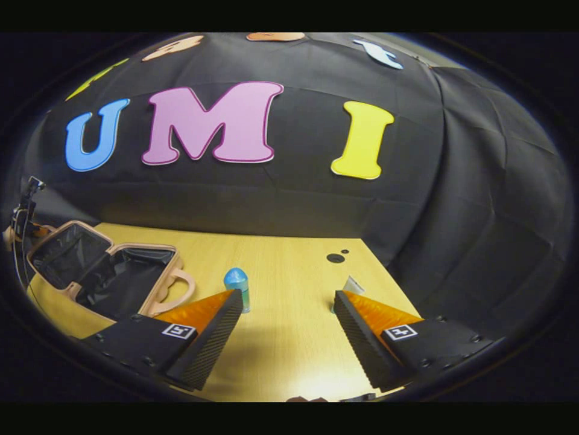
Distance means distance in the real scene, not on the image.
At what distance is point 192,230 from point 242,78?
1.872ft

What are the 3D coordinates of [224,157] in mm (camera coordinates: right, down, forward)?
(-176, -183, 478)

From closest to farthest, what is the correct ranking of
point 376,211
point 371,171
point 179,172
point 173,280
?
point 173,280 → point 179,172 → point 371,171 → point 376,211

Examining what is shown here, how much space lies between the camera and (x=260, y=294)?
16.42 inches

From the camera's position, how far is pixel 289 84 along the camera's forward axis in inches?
15.91

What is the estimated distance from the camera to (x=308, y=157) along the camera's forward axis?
515 mm

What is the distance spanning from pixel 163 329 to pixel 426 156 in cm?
82.7

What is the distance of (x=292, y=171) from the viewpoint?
1.739ft

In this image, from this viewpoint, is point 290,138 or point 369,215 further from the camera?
point 369,215

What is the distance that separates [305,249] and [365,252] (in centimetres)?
21.7

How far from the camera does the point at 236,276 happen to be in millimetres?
279

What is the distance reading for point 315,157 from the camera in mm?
518

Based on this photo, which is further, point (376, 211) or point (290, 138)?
point (376, 211)

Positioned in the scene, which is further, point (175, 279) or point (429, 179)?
point (429, 179)

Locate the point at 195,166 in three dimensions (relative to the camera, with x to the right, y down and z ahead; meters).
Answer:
(-0.262, -0.163, 0.476)

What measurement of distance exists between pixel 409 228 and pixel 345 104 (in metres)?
0.616

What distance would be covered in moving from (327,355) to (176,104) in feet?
2.494

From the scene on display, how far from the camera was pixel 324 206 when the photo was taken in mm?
613

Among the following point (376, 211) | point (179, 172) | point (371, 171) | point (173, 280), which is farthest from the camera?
point (376, 211)

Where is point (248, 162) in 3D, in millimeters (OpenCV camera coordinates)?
(-110, -169, 498)

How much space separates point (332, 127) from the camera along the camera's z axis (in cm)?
47.9

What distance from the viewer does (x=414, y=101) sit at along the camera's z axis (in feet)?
1.485

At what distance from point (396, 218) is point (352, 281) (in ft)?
1.602
